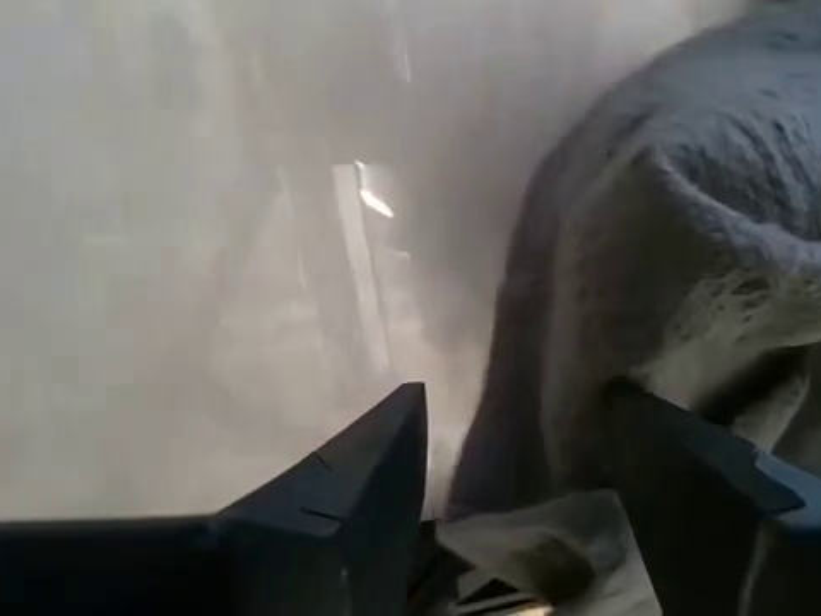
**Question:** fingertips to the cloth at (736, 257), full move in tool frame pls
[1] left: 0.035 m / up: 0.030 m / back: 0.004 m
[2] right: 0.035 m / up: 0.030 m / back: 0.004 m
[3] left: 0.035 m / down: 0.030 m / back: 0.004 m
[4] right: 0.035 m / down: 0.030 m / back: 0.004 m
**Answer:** [2]

